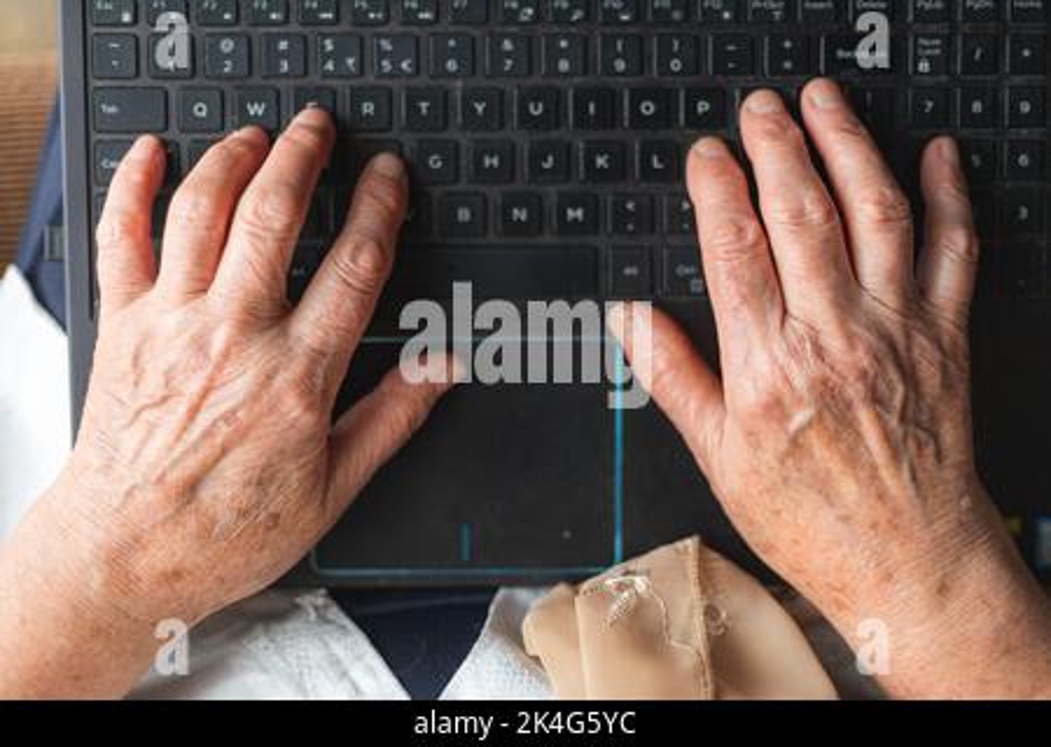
**Looking at the picture, what's the actual width of the touchpad at <489, 489>?**
109 mm, roughly.

**Checking: how far is the keyboard key at <498, 271> from my camera right now?**
Roughly 643 mm from the viewpoint.

